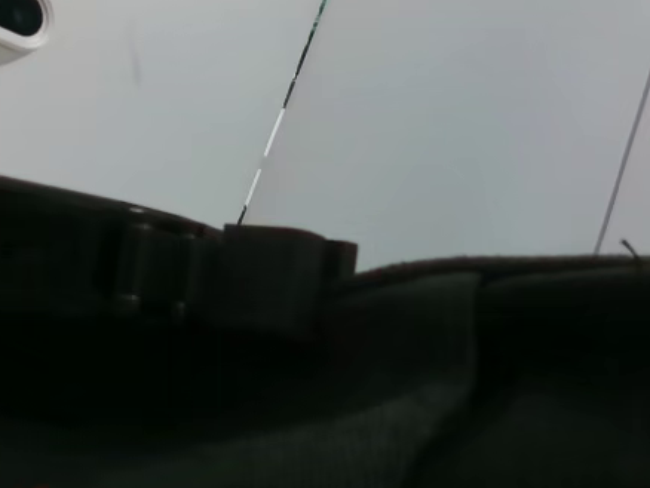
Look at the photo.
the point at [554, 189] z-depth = 65 cm
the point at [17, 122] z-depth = 77 cm
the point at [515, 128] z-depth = 70 cm
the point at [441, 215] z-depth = 72 cm
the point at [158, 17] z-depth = 83 cm
